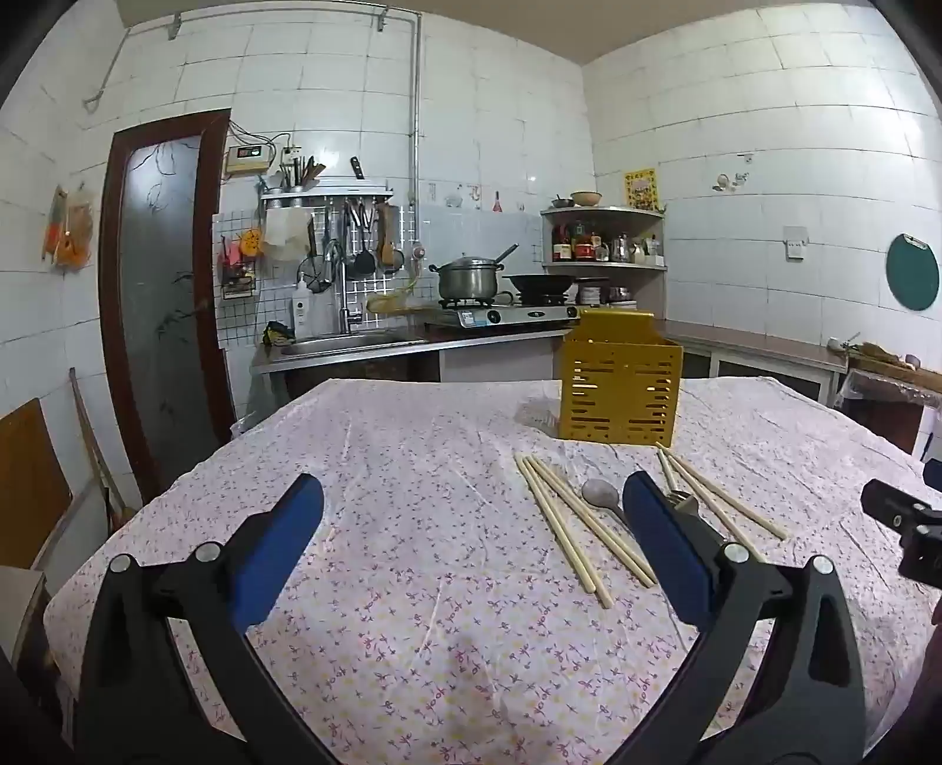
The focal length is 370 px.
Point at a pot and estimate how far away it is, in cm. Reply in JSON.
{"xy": [465, 277], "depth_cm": 141.4}
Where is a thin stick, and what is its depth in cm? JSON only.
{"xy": [521, 466], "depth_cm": 38.4}
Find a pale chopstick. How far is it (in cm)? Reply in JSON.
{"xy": [636, 564], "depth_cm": 22.1}
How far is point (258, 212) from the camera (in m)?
1.27
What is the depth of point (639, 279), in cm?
204.3
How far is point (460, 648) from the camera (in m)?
0.17
